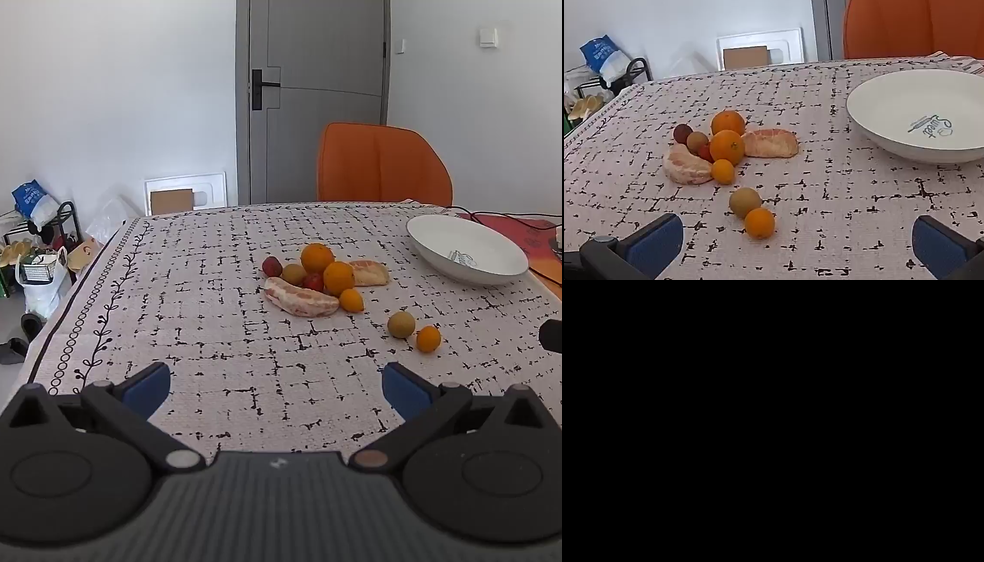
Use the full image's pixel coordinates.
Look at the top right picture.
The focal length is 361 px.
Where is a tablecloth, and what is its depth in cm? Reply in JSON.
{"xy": [858, 222], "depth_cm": 28.5}
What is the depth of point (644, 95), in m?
0.632
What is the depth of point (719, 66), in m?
1.920
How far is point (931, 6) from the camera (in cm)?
84.1
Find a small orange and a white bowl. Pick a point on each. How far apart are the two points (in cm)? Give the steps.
Small orange: at (759, 223), depth ~ 27.7 cm
White bowl: at (937, 122), depth ~ 40.0 cm
Difference across the image ~ 21.2 cm
Depth difference = 40.0 - 27.7 = 12.3 cm
Distance = sqrt(difference across the image**2 + depth difference**2) = sqrt(21.2**2 + 12.3**2) = 24.5 cm
